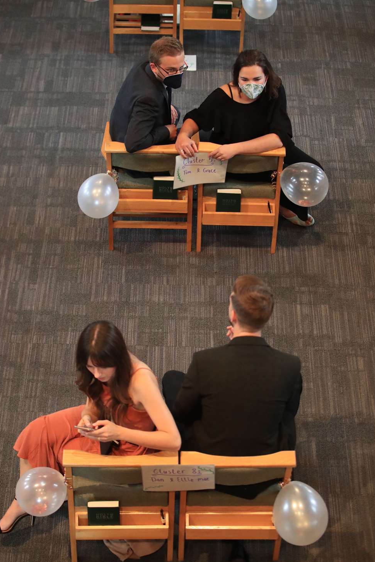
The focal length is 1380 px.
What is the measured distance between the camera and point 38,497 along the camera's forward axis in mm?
4902

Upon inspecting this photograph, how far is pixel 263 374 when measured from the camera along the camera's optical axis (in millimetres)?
4795

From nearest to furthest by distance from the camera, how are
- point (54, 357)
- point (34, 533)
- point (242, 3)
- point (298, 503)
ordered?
1. point (298, 503)
2. point (34, 533)
3. point (54, 357)
4. point (242, 3)

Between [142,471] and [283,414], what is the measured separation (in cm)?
59

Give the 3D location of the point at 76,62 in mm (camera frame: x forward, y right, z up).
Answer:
(10733, -862, 1697)

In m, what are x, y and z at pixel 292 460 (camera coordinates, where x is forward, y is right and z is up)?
(4.84, 0.37, -0.63)

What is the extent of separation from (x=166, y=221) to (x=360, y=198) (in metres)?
1.39

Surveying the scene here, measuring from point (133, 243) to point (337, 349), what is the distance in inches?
63.7

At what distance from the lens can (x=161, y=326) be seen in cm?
744

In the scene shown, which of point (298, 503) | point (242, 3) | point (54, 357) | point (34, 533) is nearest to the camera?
point (298, 503)

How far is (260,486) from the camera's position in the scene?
16.8 ft

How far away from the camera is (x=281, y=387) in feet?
15.9

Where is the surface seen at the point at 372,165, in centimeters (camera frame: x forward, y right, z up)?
(926, 124, 77)

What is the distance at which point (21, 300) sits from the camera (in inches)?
302

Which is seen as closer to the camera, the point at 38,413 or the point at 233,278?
the point at 38,413

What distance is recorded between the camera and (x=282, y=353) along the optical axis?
4931 millimetres

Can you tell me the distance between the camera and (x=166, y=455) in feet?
16.1

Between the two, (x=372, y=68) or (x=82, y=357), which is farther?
(x=372, y=68)

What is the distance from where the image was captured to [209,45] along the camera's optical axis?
1105 cm

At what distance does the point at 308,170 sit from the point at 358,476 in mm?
1701

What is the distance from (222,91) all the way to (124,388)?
2.97 m

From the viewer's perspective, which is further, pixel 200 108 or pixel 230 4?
pixel 230 4

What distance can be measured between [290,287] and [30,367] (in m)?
1.65
